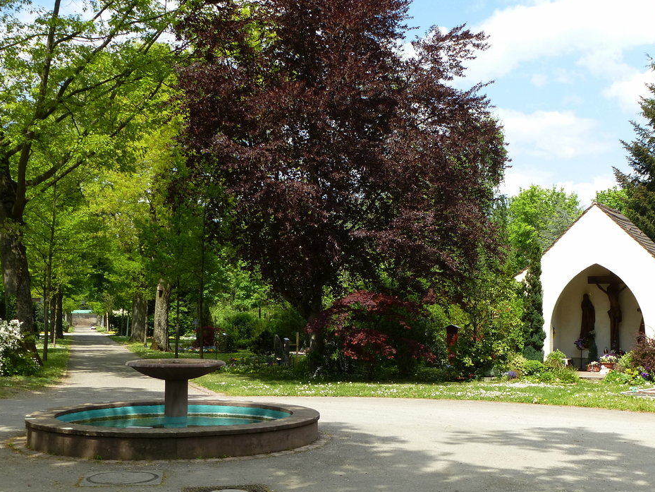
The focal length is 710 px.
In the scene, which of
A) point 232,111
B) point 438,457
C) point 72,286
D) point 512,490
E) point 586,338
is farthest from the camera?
point 72,286

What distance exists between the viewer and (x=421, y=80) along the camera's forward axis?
2108 centimetres

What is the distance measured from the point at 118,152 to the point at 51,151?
1.96m

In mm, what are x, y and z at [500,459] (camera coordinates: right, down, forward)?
(2176, 2670, 8898)

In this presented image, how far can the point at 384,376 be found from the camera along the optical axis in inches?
899

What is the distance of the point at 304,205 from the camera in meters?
19.2

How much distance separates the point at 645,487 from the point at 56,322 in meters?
44.9

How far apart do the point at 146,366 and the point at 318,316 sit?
1197 centimetres

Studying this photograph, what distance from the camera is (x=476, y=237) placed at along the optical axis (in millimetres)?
20857

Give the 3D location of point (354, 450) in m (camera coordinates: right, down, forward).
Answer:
(0.37, 2.71, 9.49)

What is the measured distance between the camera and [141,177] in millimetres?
33118

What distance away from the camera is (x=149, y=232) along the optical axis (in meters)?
30.2

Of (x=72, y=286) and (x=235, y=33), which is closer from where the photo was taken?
(x=235, y=33)

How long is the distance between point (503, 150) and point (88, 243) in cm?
2065

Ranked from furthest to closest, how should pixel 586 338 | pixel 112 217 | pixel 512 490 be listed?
pixel 112 217
pixel 586 338
pixel 512 490

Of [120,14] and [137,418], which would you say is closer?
[137,418]

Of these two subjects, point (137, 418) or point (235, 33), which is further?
point (235, 33)

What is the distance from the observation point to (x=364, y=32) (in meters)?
21.4

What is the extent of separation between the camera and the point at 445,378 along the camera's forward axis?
22660mm

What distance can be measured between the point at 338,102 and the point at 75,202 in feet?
68.0

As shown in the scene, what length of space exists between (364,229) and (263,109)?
429 centimetres

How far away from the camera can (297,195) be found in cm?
1882

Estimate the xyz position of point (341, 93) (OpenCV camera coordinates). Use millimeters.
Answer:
(389, -4183, 19460)
